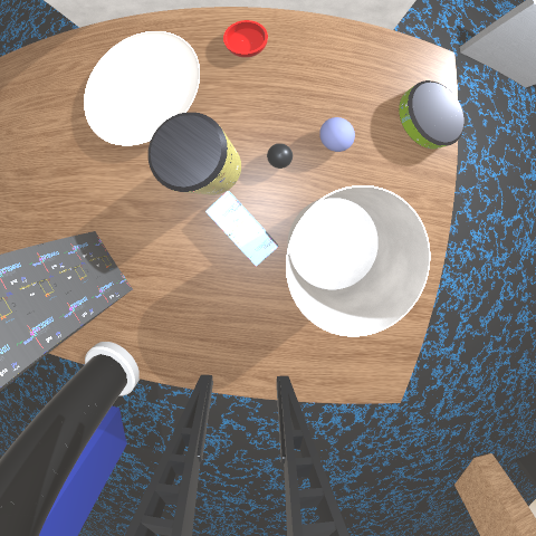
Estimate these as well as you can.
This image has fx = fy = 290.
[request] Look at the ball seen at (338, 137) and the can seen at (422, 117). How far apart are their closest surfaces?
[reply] About 73mm.
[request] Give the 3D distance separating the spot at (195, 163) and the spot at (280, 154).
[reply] About 117mm.
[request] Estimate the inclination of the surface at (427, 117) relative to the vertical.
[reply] About 90 deg.
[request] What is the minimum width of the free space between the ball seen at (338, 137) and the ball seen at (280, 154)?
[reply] About 36mm.
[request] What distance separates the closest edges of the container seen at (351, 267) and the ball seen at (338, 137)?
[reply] About 50mm.
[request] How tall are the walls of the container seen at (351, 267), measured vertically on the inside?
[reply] About 109mm.
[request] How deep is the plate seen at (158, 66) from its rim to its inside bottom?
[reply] About 15mm.
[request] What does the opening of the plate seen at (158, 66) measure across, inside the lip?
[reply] About 159mm.
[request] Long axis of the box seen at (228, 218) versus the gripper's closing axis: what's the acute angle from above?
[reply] About 48 deg.
